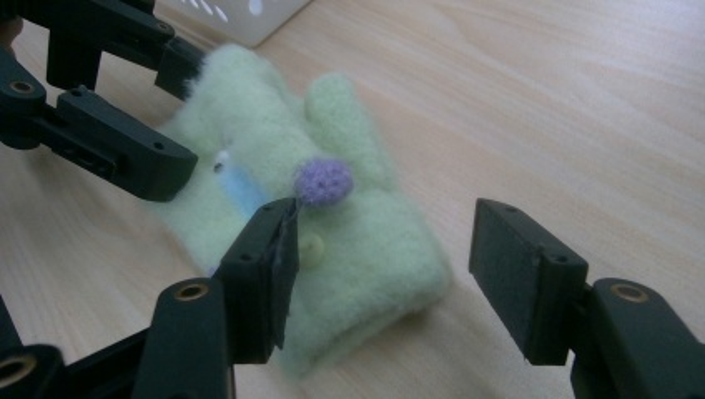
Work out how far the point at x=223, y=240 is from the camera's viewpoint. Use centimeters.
The depth is 10.1 centimeters.
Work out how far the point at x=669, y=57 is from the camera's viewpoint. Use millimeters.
Around 158 millimeters.
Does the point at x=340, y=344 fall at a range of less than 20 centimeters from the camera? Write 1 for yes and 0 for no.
1
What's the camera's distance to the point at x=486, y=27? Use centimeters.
The depth is 18.8 centimeters.
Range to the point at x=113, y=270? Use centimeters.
Its depth is about 16.2 centimeters.
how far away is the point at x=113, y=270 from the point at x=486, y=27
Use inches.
About 8.5 inches, straight-line.
